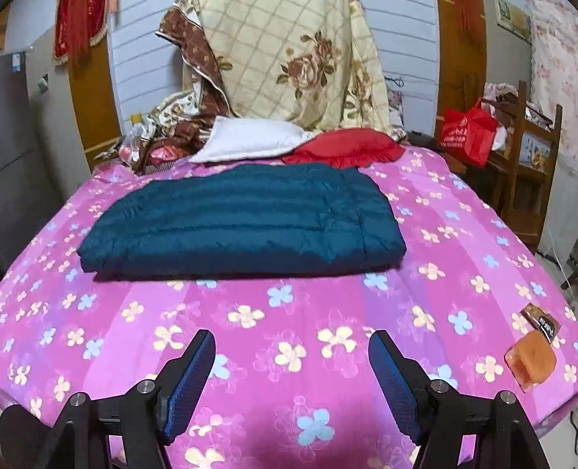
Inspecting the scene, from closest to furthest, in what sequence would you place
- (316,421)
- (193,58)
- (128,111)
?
1. (316,421)
2. (193,58)
3. (128,111)

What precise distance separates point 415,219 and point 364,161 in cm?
32.9

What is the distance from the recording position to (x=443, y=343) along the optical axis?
0.261 metres

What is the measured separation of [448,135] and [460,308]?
1.213 m

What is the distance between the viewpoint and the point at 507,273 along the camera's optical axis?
1.164 ft

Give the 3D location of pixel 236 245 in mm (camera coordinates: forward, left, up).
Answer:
(351, 72, -15)

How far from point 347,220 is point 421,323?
181mm

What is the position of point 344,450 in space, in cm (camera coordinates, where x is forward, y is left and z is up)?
(17.4, -5.3, -19.9)

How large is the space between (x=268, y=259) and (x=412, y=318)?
0.699 feet

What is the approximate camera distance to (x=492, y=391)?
0.190 metres

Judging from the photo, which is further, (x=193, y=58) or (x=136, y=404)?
(x=193, y=58)

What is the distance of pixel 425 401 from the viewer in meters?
0.059

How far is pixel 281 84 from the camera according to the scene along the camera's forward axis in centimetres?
103.0

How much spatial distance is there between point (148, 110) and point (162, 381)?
5.005 feet

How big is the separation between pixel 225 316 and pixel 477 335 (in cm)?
34.8

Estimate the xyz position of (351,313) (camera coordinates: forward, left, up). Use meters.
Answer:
(0.315, -0.081, -0.102)

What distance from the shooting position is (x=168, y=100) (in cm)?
102.8

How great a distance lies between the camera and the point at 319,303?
33.4cm

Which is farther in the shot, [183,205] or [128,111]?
[128,111]

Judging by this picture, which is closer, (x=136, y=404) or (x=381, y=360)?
(x=136, y=404)

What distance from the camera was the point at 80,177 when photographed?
133.7 cm

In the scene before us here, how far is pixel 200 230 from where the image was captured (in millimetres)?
365

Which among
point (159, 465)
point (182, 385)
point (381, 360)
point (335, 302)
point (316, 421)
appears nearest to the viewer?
point (159, 465)
